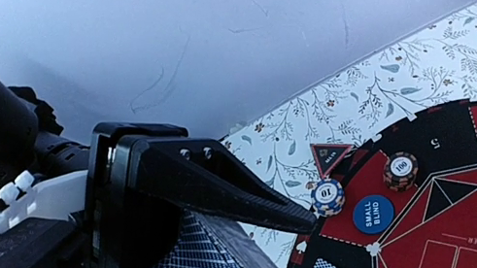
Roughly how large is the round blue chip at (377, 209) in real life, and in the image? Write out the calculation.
Actual span: about 4.9 cm
Opposite edges: (358, 229), (388, 199)
Span in the image = sqrt((388 - 358)^2 + (229 - 199)^2) = 42 px
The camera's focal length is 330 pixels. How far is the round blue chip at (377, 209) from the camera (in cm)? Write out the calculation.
Depth = focal length * actual span / span in the image = 330 * 4.9 / 42 = 38.5 cm
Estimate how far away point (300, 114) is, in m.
0.51
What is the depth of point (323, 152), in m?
0.44
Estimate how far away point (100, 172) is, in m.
0.14
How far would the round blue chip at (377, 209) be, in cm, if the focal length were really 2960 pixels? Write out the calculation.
Depth = focal length * actual span / span in the image = 2960 * 4.9 / 42 = 345.3 cm
